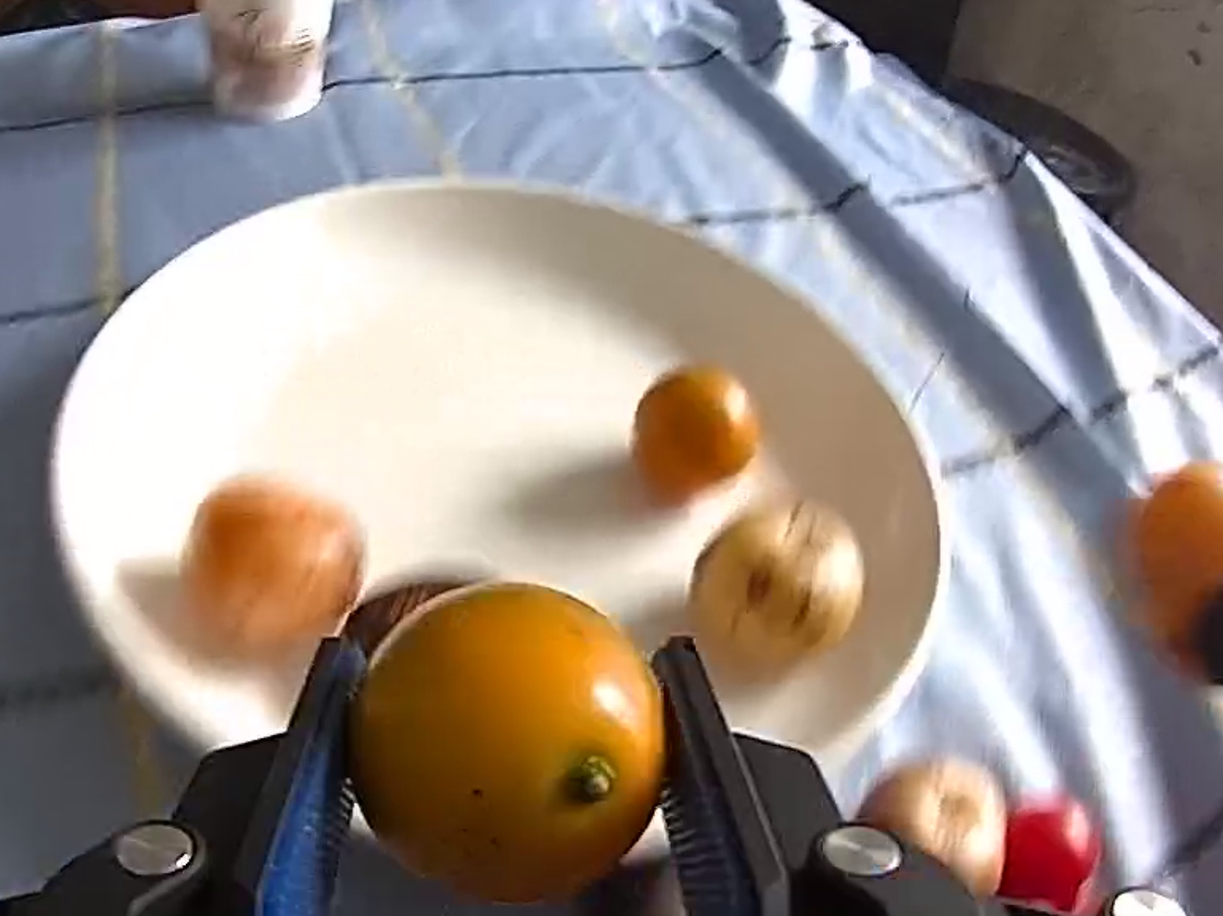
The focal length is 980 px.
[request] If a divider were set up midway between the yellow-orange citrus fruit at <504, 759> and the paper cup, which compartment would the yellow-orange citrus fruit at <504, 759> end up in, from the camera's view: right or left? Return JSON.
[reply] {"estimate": "right"}
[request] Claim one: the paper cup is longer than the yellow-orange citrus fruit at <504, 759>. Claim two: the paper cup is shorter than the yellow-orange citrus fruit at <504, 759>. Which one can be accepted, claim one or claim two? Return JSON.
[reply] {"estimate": "claim one"}
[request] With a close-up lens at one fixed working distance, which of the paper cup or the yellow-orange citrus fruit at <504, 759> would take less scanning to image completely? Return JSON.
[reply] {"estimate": "the yellow-orange citrus fruit"}
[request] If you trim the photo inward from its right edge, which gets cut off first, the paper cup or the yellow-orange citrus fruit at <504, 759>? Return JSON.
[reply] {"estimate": "the yellow-orange citrus fruit"}
